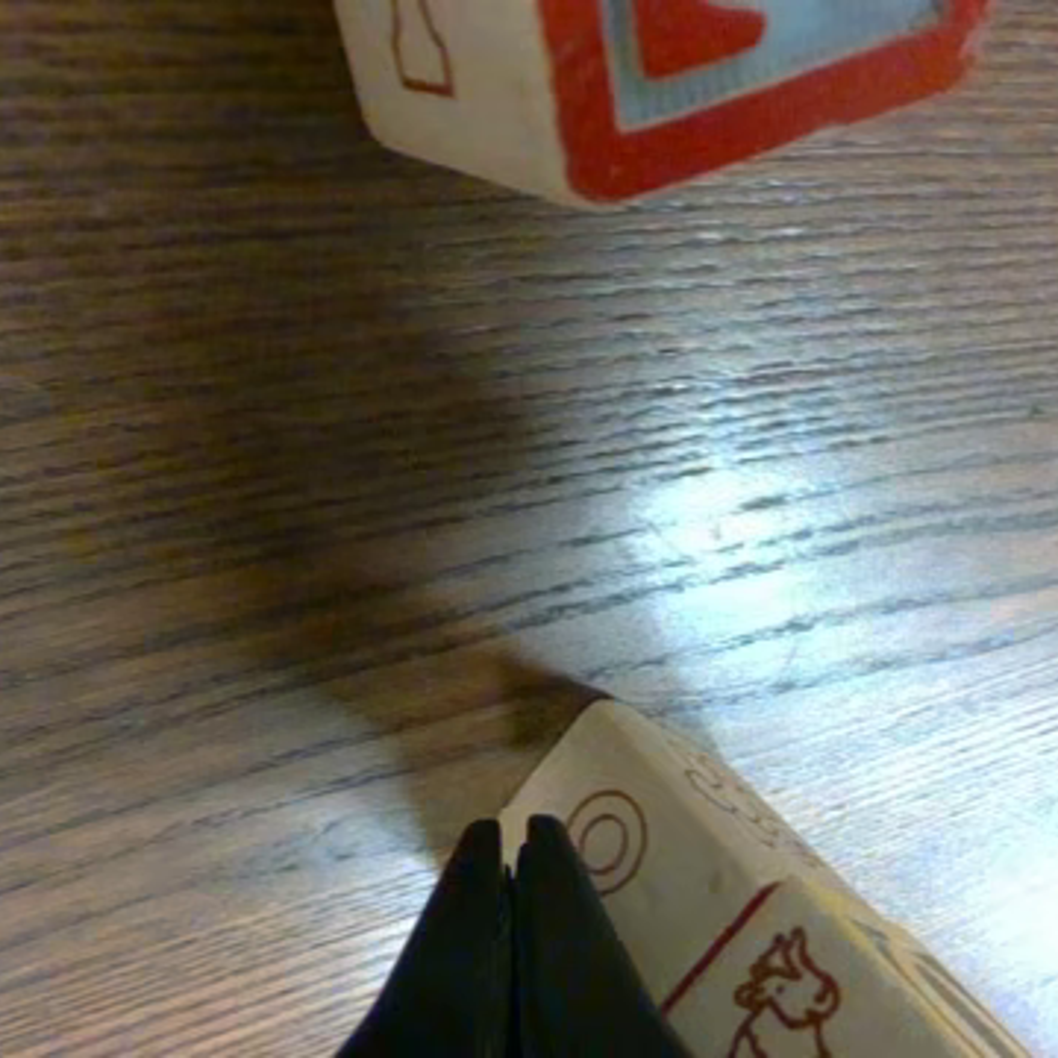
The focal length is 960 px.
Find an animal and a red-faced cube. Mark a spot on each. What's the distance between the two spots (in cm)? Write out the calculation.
Animal: pixel (792, 994), depth ≈ 8.0 cm
Red-faced cube: pixel (583, 101), depth ≈ 4.7 cm
Gap in the image plane ≈ 6.4 cm
Depth gap = 8.0 - 4.7 = 3.3 cm
Total distance = √(gap in the image plane² + depth gap²) = √(6.4² + 3.3²) = 7.2 cm
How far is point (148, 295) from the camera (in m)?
0.071
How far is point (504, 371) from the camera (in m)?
0.087
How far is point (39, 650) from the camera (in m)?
0.079
